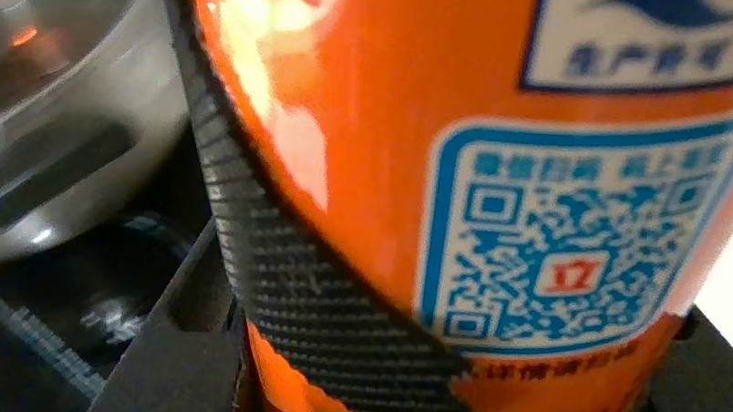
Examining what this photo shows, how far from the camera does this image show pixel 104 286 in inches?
13.26

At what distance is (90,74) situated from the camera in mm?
285

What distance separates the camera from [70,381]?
30.4 cm

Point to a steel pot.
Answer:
(11, 151)

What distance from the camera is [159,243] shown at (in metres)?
0.353

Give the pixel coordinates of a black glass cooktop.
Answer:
(1, 360)

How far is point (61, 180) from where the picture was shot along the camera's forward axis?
25.2cm

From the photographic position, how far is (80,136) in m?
0.254

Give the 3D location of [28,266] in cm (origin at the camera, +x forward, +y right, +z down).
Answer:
(34.9, -20.0, 3.6)

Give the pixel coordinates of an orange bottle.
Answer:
[430, 77]

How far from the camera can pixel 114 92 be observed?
307 millimetres

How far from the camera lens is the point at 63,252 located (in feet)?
1.156
